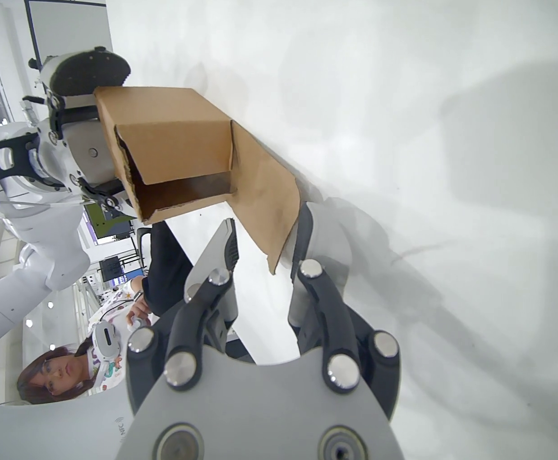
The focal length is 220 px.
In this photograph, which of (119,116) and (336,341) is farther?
(119,116)

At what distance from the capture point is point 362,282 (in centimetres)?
11.5

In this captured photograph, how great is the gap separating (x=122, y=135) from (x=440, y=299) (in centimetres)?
18.1

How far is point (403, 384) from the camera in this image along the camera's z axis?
11.5cm

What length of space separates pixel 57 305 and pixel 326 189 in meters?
6.789

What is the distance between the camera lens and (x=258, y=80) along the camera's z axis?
0.124 meters

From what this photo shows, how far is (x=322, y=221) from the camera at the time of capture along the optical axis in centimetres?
10.0

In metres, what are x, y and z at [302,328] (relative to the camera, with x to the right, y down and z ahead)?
(0.009, 0.038, 0.084)

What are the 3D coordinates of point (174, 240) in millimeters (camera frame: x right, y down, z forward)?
(-314, 30, 631)

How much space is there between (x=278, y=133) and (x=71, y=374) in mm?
1169

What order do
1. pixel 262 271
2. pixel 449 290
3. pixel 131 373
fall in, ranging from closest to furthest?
pixel 131 373 < pixel 449 290 < pixel 262 271

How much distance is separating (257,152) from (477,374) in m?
0.159

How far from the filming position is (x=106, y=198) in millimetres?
184

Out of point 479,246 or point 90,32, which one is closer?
point 479,246

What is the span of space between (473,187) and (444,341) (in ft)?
0.215

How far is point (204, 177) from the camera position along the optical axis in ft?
0.623

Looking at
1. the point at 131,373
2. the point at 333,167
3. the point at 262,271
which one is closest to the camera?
the point at 131,373

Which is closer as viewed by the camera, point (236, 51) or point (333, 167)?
point (333, 167)

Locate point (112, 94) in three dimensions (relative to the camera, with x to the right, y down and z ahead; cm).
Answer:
(-12.3, -10.1, 14.2)

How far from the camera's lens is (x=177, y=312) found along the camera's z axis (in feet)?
0.250

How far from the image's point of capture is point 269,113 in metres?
0.127

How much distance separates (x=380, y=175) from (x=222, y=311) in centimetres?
8.3

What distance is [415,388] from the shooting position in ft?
0.358
